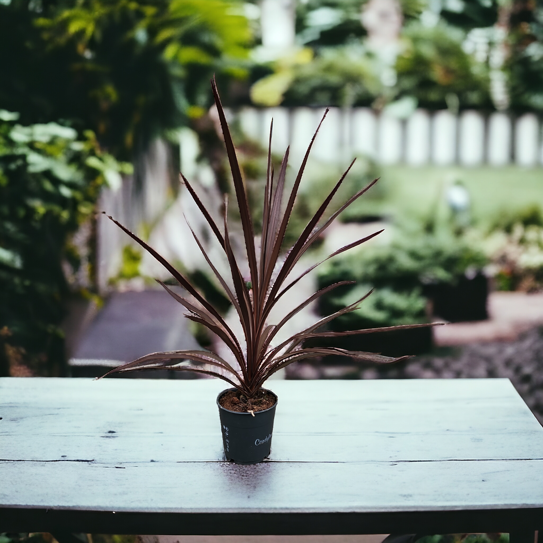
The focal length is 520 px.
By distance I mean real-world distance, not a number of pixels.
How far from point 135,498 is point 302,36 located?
304cm

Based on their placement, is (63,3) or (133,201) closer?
(63,3)

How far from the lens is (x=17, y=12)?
2.57 metres

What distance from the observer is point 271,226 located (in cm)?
100

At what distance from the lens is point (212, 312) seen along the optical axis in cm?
99

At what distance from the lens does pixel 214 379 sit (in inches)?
52.9

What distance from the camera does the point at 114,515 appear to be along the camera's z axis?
858mm

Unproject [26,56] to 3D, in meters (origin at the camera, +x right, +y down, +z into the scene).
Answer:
(-1.23, -1.08, 2.63)

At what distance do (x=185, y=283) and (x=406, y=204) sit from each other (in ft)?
8.63

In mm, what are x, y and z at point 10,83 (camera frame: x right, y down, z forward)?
(-1306, -941, 2619)

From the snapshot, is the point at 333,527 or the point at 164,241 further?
the point at 164,241

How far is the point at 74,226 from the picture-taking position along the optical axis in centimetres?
274

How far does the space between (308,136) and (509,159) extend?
1.33 meters

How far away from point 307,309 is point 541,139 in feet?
6.23

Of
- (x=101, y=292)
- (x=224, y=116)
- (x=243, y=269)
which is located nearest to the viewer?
(x=224, y=116)

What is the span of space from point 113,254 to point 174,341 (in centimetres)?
71

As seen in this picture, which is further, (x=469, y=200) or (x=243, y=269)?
(x=469, y=200)

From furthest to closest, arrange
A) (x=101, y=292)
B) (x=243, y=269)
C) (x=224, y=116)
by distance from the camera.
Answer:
(x=101, y=292) > (x=243, y=269) > (x=224, y=116)

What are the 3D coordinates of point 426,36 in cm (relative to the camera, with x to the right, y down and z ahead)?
(95, -144, 321)

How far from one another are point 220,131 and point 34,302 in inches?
57.1

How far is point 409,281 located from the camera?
3070mm

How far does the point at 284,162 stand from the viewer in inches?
40.4

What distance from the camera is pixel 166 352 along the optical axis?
944mm
